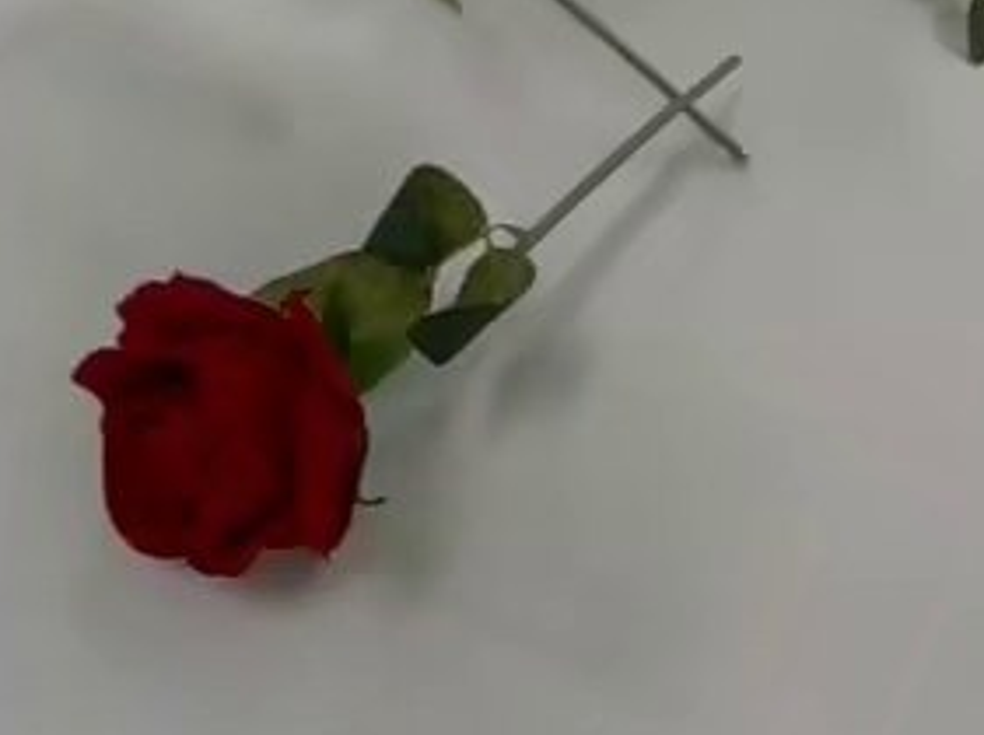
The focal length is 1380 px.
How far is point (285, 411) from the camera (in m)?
0.349
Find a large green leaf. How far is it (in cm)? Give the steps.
Location: (369, 309)
Edges: (316, 262), (411, 350)
Size in the image = sqrt((411 - 316)^2 + (350 - 262)^2) = 129 px
Actual size: about 3.9 cm
Depth = focal length * actual size / size in the image = 1380 * 3.9 / 129 = 41.7 cm
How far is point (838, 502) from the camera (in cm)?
48.1
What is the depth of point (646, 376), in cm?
48.4
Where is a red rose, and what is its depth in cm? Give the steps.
Location: (211, 428)
Edges: (189, 277), (259, 556)
Size in the image = sqrt((259 - 189)^2 + (556 - 277)^2) = 288 px
Actual size: about 7.4 cm
Depth = focal length * actual size / size in the image = 1380 * 7.4 / 288 = 35.5 cm
